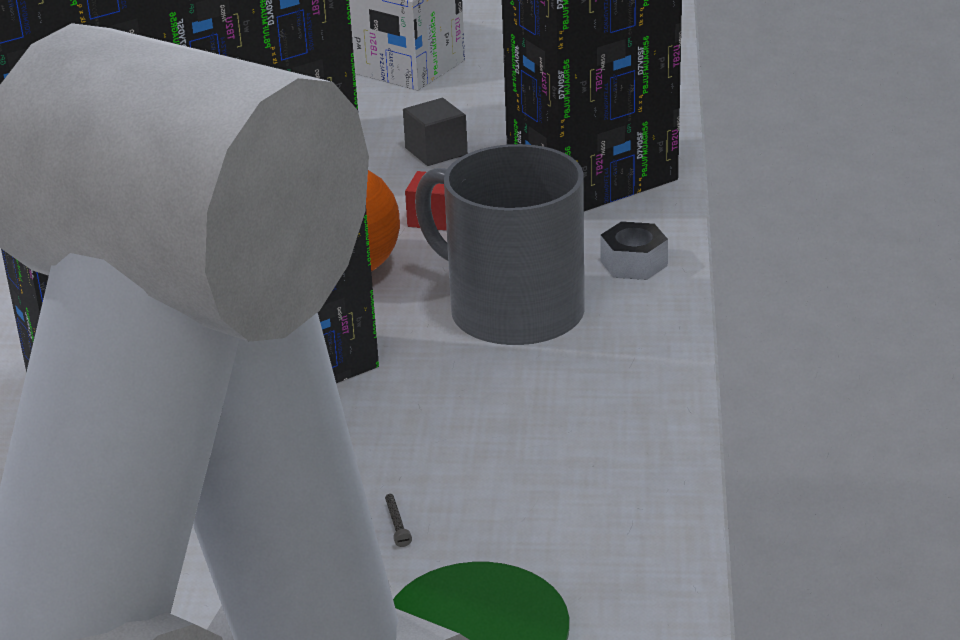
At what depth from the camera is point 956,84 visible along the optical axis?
136.06 inches

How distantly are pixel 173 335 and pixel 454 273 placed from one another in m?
0.633

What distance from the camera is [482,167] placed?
1161mm

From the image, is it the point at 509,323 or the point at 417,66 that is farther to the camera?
the point at 417,66

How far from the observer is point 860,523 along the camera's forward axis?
7.829 ft

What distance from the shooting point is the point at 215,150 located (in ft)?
1.582

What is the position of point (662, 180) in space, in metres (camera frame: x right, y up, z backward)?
(0.128, 0.098, -1.304)

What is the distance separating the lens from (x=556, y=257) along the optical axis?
3.663 ft

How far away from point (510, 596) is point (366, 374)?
22.7 cm

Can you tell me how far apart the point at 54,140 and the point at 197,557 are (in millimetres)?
507

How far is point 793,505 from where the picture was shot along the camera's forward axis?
242.3 cm

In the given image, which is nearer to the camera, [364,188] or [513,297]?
[364,188]

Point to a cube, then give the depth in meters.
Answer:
[435,131], 1.332 meters

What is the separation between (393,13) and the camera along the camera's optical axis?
4.684ft

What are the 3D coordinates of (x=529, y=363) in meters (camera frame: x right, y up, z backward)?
(0.030, -0.026, -1.124)

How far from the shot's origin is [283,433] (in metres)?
0.567

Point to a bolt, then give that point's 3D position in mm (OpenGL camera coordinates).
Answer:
(401, 532), at (-41, -112, -977)

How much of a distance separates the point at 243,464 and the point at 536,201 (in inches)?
24.77

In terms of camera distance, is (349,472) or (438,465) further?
(438,465)
